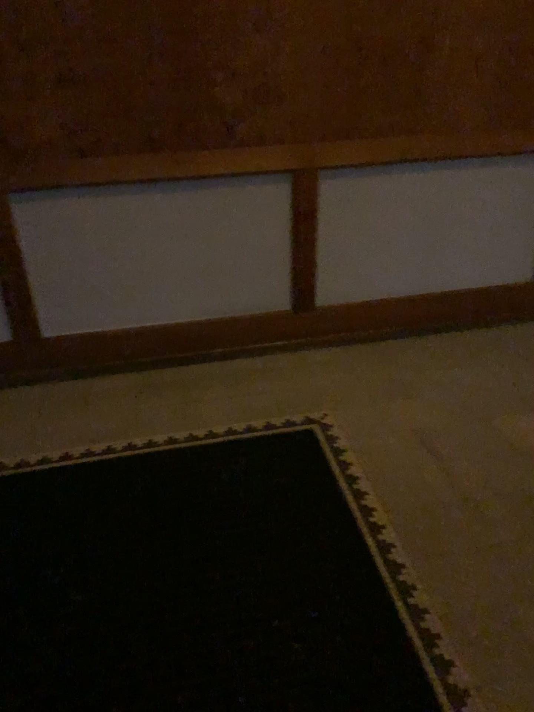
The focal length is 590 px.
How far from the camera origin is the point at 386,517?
1.96 metres

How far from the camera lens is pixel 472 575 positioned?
175 cm

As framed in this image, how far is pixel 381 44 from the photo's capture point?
2.34 m

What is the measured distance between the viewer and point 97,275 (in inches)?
103

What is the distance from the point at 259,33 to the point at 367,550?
1.89m

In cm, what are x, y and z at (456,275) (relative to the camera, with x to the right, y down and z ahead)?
(95, -36, 295)

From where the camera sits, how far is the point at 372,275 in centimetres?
287

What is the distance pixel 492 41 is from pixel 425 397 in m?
1.48

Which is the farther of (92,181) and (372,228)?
(372,228)

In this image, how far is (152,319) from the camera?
2750mm

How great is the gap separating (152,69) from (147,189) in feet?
1.50

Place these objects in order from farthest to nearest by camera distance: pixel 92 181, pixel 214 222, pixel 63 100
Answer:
pixel 214 222, pixel 92 181, pixel 63 100

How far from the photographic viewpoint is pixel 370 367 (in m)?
2.79

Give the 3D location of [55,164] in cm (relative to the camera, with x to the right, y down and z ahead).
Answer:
(-82, -72, 232)

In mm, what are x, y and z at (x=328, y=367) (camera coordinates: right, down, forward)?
(293, 89, 2793)

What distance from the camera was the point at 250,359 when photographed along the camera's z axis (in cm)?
287

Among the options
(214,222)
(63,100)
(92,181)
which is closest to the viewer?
(63,100)

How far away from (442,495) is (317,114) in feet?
5.12

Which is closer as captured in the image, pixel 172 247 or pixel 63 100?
pixel 63 100

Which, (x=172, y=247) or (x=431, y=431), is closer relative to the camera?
(x=431, y=431)

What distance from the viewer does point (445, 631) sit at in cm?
159

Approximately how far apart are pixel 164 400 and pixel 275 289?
736 mm

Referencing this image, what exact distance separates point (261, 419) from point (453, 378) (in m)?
0.91
